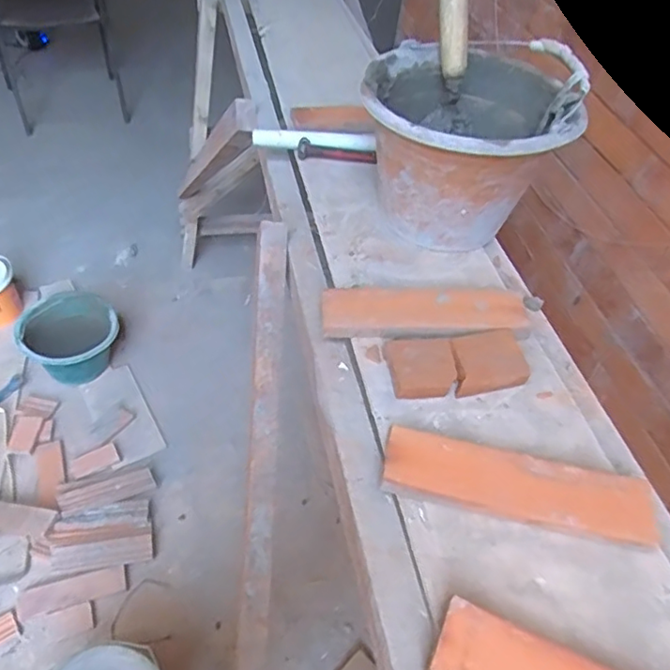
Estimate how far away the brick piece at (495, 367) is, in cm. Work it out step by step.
Opposite edges: (456, 369), (524, 355)
Real size ≈ 7.0 cm
Size in the image = √((524 − 456)² + (369 − 355)²) = 69 px
Focal length ≈ 580 px
Distance = focal length × real size ÷ size in the image = 580 × 7.0 ÷ 69 = 58.8 cm
